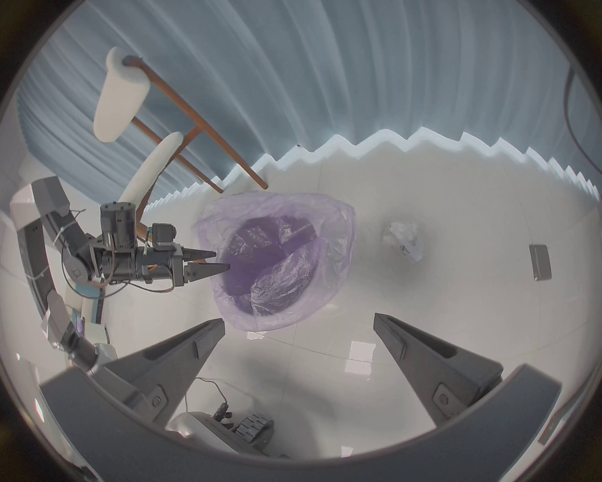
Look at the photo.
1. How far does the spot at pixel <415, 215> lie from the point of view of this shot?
44.9 cm
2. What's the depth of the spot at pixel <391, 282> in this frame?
40.7 cm
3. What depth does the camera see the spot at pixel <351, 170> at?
61.1 cm
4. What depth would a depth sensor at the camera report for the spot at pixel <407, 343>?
6.1 cm
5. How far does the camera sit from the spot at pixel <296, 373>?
39.1 cm
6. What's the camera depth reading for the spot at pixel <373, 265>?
44.6 cm
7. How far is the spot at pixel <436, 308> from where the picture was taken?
33.4 cm
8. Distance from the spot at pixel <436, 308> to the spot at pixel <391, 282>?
14.5 cm
